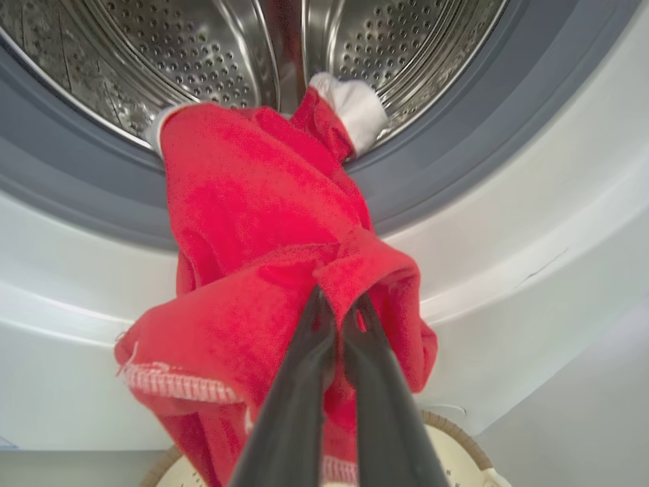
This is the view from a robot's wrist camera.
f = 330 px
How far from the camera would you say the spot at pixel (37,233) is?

18.2 centimeters

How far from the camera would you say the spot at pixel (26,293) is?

20.6 centimeters

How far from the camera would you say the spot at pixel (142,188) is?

19.7 centimeters

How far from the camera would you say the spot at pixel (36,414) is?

28.8 centimeters

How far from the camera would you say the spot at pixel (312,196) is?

15.5 centimeters

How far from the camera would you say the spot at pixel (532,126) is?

15.5 centimeters

